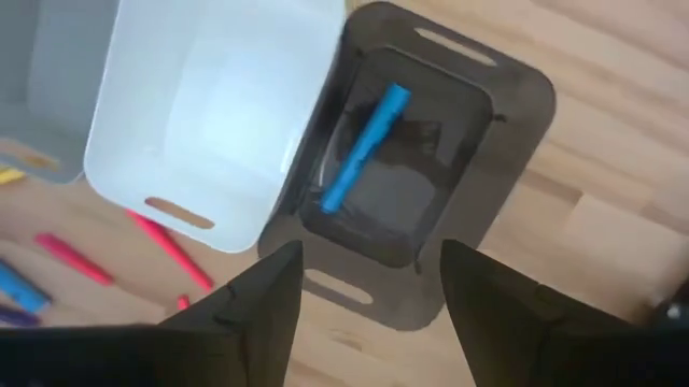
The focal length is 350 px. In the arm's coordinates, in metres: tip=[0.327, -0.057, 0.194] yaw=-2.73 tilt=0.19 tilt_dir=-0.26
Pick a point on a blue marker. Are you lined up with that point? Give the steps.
Blue marker: at (395, 98)
Where the gripper would land: (388, 162)
Error right in the picture: about 0.005 m
Error up in the picture: about 0.054 m
Picture right, in the arm's axes = (cos(yaw), sin(yaw)) = (cos(-2.73), sin(-2.73)) = (-0.916, -0.400)
Picture up, in the arm's axes = (-sin(yaw), cos(yaw)) = (0.400, -0.916)
Move = error right * picture right + error up * picture up = 0.005 * (-0.916, -0.400) + 0.054 * (0.400, -0.916) = (0.017, -0.051) m
Target = tip + move = (0.327, -0.057) + (0.017, -0.051) = (0.344, -0.108) m
Distance to move = sqrt(0.017^2 + (-0.051)^2) = 0.054 m
Lined up (within 0.02 m)? 0.054 >= 0.02, so no
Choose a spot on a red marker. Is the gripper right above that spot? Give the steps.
Red marker: at (62, 252)
Where the gripper would land: (388, 162)
Error right in the picture: about -0.331 m
Error up in the picture: about -0.098 m
Picture right, in the arm's axes = (cos(yaw), sin(yaw)) = (cos(-2.73), sin(-2.73)) = (-0.916, -0.400)
Picture up, in the arm's axes = (-sin(yaw), cos(yaw)) = (0.400, -0.916)
Move = error right * picture right + error up * picture up = -0.331 * (-0.916, -0.400) + (-0.098) * (0.400, -0.916) = (0.264, 0.222) m
Target = tip + move = (0.327, -0.057) + (0.264, 0.222) = (0.591, 0.165) m
Distance to move = sqrt(0.264^2 + 0.222^2) = 0.345 m
Lined up (within 0.02 m)? 0.345 >= 0.02, so no
